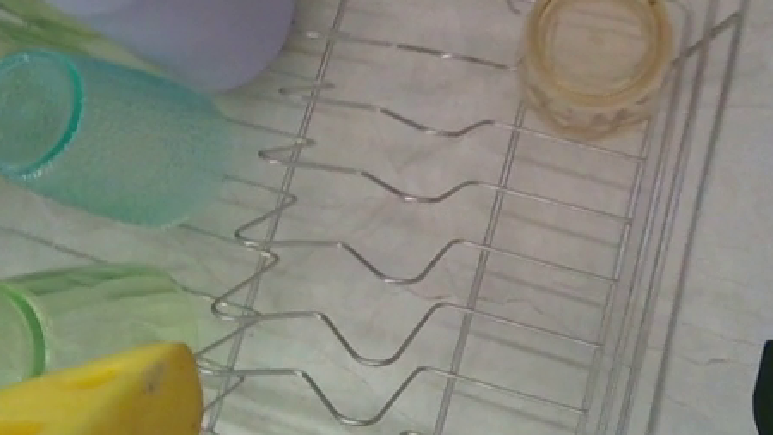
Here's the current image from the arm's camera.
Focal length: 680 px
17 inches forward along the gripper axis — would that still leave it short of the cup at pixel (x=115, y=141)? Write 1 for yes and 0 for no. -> 0
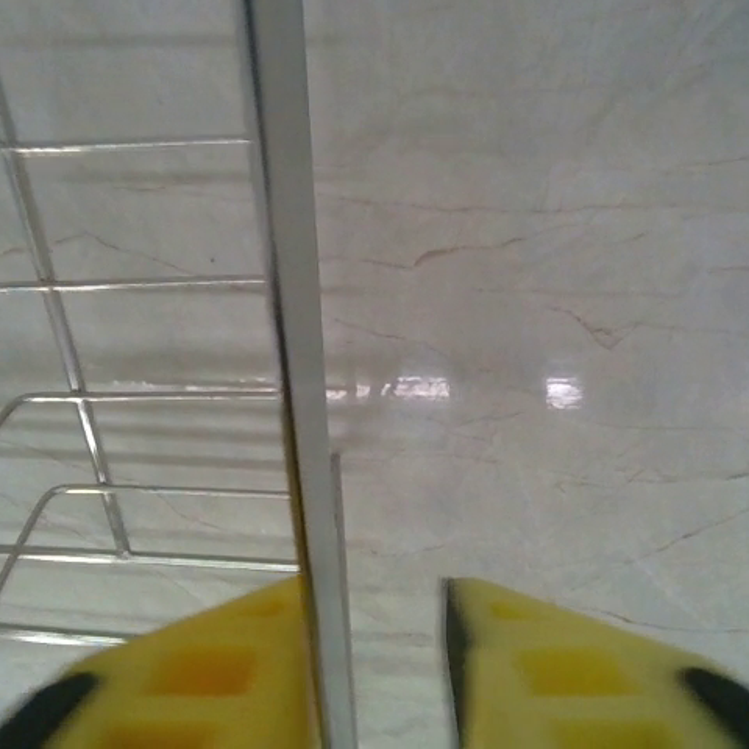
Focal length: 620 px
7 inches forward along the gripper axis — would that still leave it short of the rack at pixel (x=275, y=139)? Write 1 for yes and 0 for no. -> 0
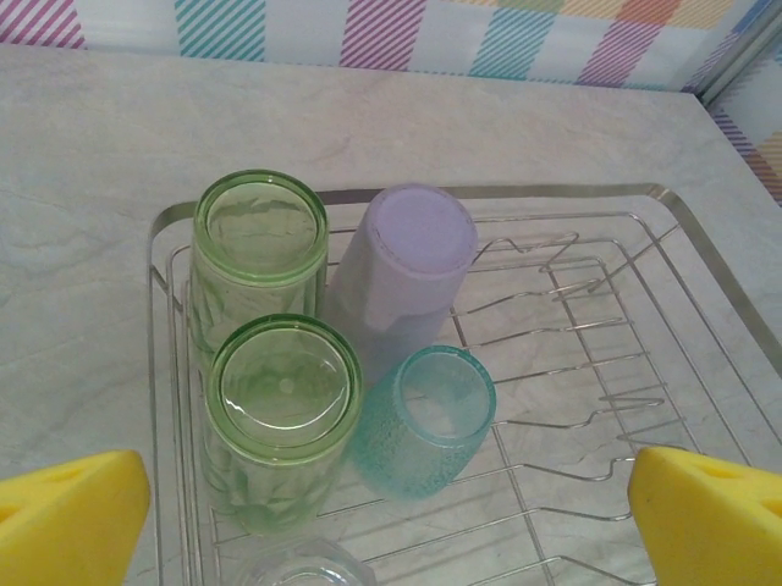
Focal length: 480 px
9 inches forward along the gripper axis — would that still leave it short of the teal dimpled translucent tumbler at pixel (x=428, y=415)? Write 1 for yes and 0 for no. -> 0
